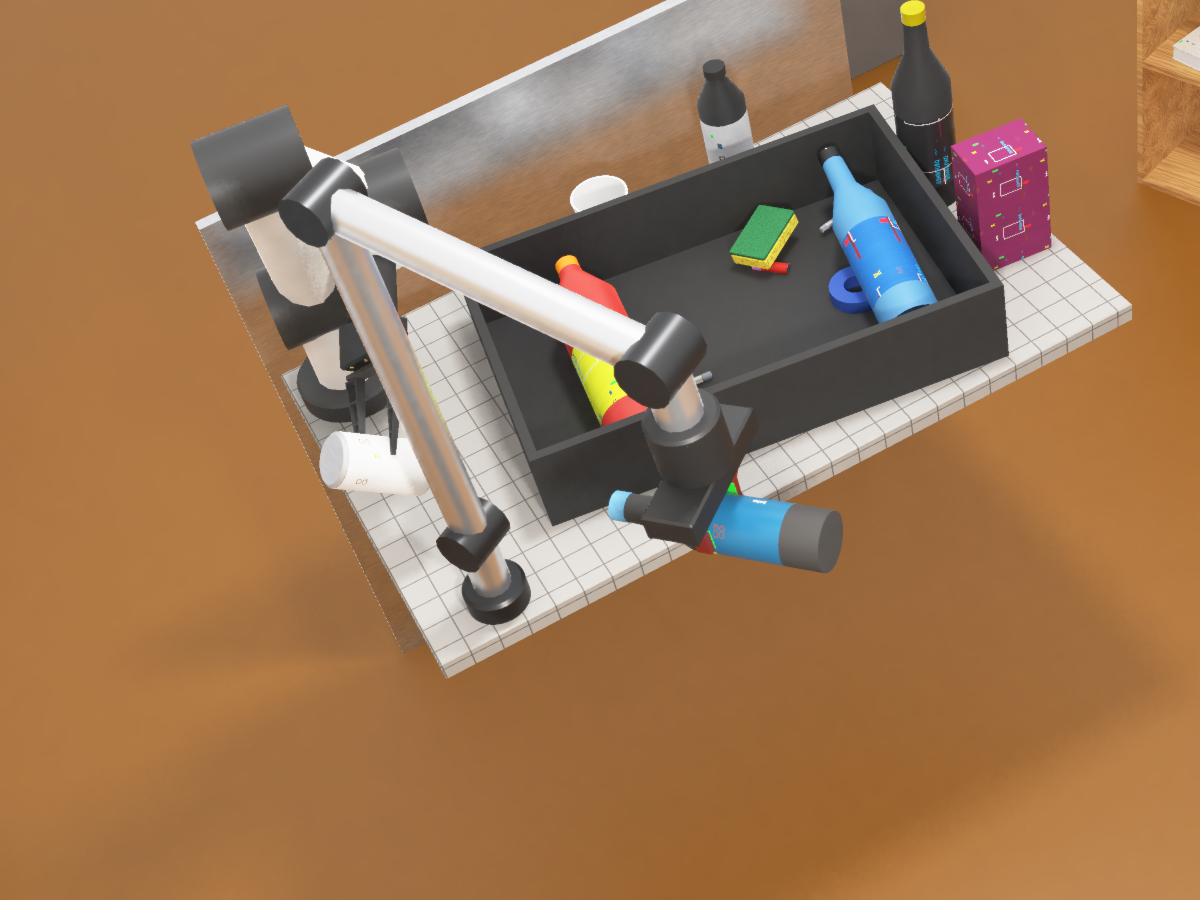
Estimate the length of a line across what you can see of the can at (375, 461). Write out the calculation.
Actual span ≈ 6.3 cm
Edge pixels: (373, 491), (378, 436)
Apparent span = sqrt((378 - 373)^2 + (491 - 436)^2) = 55 px
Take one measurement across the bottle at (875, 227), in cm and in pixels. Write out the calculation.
Actual span ≈ 7.4 cm
Edge pixels: (841, 245), (894, 218)
Apparent span = sqrt((894 - 841)^2 + (245 - 218)^2) = 59 px
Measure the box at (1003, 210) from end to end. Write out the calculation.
Actual span ≈ 18.0 cm
Edge pixels: (996, 128), (1009, 264)
Apparent span = sqrt((1009 - 996)^2 + (264 - 128)^2) = 137 px
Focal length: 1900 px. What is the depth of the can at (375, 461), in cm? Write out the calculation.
Distance from the camera = focal length * actual span / apparent span = 1900 * 6.3 / 55 = 217.6 cm
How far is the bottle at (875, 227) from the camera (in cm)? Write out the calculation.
Distance from the camera = focal length * actual span / apparent span = 1900 * 7.4 / 59 = 238.3 cm
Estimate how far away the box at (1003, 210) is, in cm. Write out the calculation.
Distance from the camera = focal length * actual span / apparent span = 1900 * 18.0 / 137 = 249.6 cm
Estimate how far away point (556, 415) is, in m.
2.424
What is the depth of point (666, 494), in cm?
175.3
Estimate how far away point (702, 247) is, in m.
2.581
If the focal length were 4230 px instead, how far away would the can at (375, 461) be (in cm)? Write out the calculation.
Distance from the camera = focal length * actual span / apparent span = 4230 * 6.3 / 55 = 484.5 cm
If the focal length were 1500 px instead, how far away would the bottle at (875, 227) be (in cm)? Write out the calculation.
Distance from the camera = focal length * actual span / apparent span = 1500 * 7.4 / 59 = 188.1 cm
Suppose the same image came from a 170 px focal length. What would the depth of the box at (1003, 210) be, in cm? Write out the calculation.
Distance from the camera = focal length * actual span / apparent span = 170 * 18.0 / 137 = 22.3 cm
